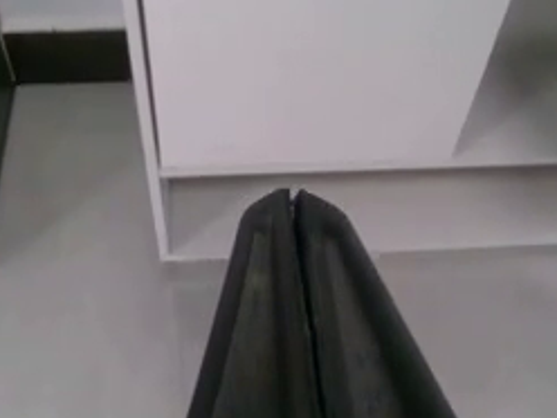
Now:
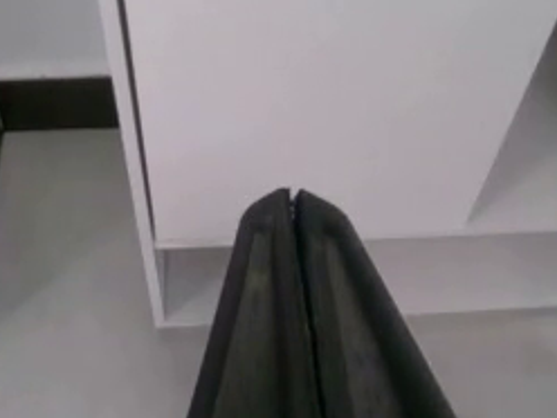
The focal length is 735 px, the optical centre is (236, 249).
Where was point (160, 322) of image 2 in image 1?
[165, 255]
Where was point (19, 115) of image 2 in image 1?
[31, 69]
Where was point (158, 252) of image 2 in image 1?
[164, 182]
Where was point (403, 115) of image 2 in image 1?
[391, 40]
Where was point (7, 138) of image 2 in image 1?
[20, 90]
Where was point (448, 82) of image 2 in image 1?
[431, 6]
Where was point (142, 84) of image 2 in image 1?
[150, 6]
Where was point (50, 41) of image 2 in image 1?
out of view
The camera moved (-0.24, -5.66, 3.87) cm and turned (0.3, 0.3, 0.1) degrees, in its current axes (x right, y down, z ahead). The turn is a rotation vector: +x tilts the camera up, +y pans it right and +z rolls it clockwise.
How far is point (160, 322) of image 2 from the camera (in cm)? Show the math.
Same point in image 1: (165, 255)
Lens distortion: small
With the camera's turn undone = (165, 255) rotated by (-0.3, -0.3, -0.1) degrees = (161, 259)
Shift in y = 259 - 322 = -63 px
Pixels from centre = 259 - 249 = 10 px
Depth = (focal length · move down - pixels from centre · move ahead) / shift = (735 · (-5.66) - 10 · 3.87) / (-63) = (-4160.1 - 38.7) / (-63) = -4198.8 / (-63) = 66.6 cm
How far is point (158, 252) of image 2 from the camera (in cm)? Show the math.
Same point in image 1: (164, 182)
Lens distortion: small
With the camera's turn undone = (164, 182) rotated by (-0.3, -0.3, -0.1) degrees = (160, 186)
Shift in y = 186 - 252 = -66 px
Pixels from centre = 186 - 249 = -63 px
Depth = (focal length · move down - pixels from centre · move ahead) / shift = (735 · (-5.66) - (-63) · 3.87) / (-66) = (-4160.1 - (-243.81)) / (-66) = -3916.29 / (-66) = 59.3 cm
